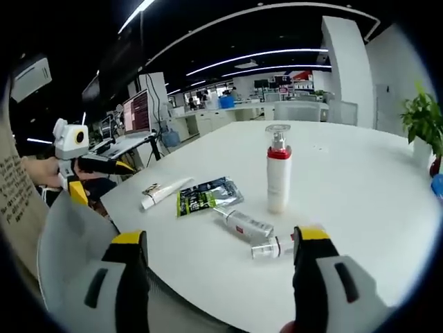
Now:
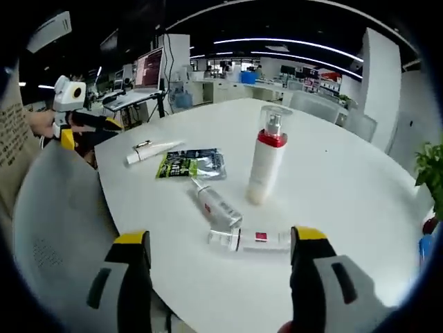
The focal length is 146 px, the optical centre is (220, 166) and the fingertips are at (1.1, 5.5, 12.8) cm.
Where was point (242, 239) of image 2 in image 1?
[281, 245]
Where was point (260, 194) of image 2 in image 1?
[280, 204]
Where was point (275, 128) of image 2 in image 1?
[280, 143]
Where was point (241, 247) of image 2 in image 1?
[282, 252]
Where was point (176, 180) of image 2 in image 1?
[198, 213]
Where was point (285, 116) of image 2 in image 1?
[286, 130]
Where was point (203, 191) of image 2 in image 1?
[230, 217]
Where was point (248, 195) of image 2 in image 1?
[269, 208]
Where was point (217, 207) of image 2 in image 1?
[248, 225]
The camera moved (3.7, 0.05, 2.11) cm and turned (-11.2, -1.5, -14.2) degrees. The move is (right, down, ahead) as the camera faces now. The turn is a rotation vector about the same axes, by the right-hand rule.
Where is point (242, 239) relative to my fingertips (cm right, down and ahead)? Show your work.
Same point in image 1: (281, 245)
Lens distortion: too large to triangulate
Depth ≈ 16.9 cm
Right of the camera ≈ 2.9 cm
Down from the camera ≈ 9.5 cm
From the fingertips = (right, down, depth) - fingertips = (2.9, 9.5, 16.9) - (1.1, 5.5, 12.8) = (1.8, 4.0, 4.1) cm
Would the fingertips close on that exact spot? no
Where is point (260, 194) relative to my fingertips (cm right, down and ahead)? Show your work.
Same point in image 1: (280, 204)
Lens distortion: too large to triangulate
Depth ≈ 23.8 cm
Right of the camera ≈ 6.9 cm
Down from the camera ≈ 4.9 cm
From the fingertips = (right, down, depth) - fingertips = (6.9, 4.9, 23.8) - (1.1, 5.5, 12.8) = (5.8, -0.6, 11.0) cm
Would the fingertips close on that exact spot? no
